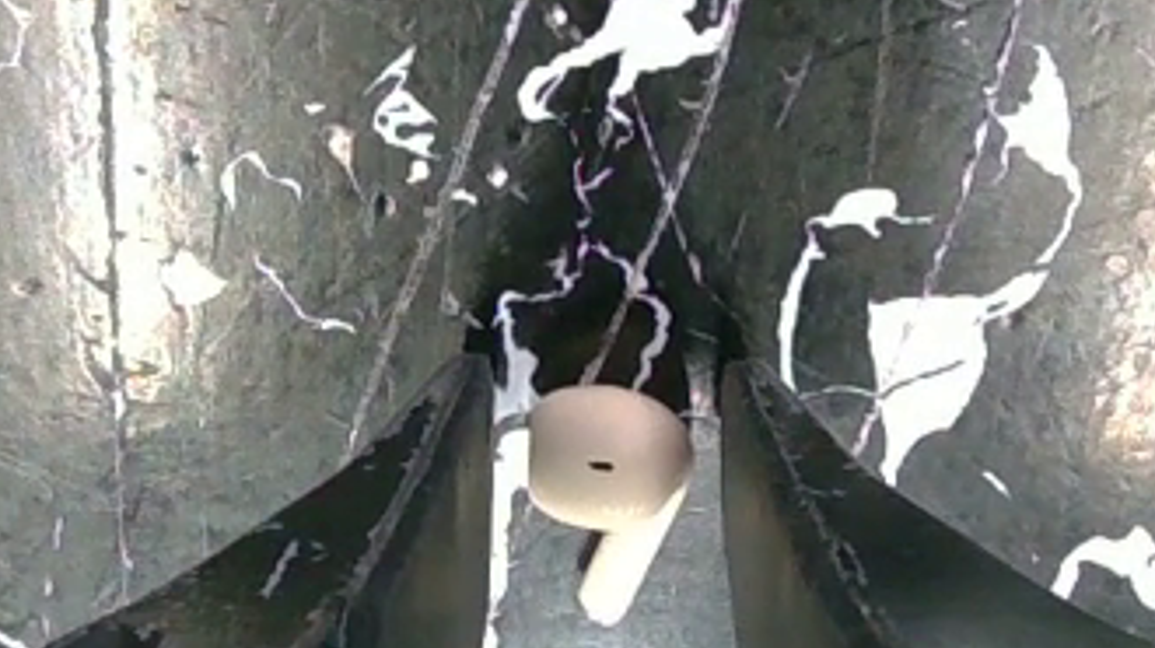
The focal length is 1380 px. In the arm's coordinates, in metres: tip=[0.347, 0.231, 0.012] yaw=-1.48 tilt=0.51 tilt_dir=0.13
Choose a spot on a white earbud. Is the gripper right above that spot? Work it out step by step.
White earbud: pixel (610, 453)
Where the gripper would land: (602, 386)
Error right in the picture ~ 0.002 m
Error up in the picture ~ -0.004 m
Picture right, in the arm's axes = (cos(yaw), sin(yaw)) = (cos(-1.48), sin(-1.48)) = (0.091, -0.996)
Picture up, in the arm's axes = (-sin(yaw), cos(yaw)) = (0.996, 0.091)
Move = error right * picture right + error up * picture up = 0.002 * (0.091, -0.996) + (-0.004) * (0.996, 0.091) = (-0.004, -0.002) m
Goal = tip + move = (0.347, 0.231) + (-0.004, -0.002) = (0.343, 0.229) m
Distance to move = sqrt((-0.004)**2 + (-0.002)**2) = 0.004 m
Lined up (within 0.02 m)? 0.004 < 0.02, so yes
